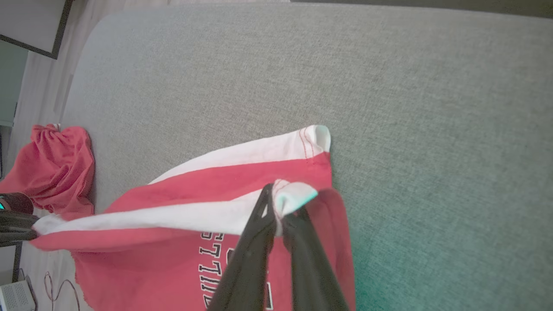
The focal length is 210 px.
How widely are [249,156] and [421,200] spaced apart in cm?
11.3

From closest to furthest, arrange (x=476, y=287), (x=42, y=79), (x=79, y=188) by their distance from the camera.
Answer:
(x=476, y=287) < (x=79, y=188) < (x=42, y=79)

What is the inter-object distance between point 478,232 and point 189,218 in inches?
6.49

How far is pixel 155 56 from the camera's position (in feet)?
0.842

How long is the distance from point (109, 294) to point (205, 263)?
132 millimetres

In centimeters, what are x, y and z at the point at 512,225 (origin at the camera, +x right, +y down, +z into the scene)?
(11.5, 2.6, 9.8)

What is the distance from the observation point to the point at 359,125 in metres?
0.136

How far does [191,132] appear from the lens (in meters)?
0.205

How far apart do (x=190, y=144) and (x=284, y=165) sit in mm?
107

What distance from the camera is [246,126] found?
0.175 m

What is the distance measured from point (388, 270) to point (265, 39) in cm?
19.8

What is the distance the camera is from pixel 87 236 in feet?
0.570

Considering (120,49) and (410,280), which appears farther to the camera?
(120,49)

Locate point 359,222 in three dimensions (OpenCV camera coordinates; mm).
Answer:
(50, 30, 128)

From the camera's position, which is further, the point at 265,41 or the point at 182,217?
the point at 265,41

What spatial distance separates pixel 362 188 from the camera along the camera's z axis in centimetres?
13.0

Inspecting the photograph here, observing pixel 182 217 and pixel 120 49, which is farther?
pixel 120 49

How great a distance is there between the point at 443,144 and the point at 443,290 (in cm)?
7.7

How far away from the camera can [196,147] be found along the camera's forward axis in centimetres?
19.8

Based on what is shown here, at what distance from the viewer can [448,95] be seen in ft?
0.389

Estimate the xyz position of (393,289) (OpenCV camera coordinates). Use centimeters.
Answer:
(6.5, 6.6, 11.7)

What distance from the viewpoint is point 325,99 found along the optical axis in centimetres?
14.9

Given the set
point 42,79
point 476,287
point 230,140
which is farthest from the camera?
point 42,79
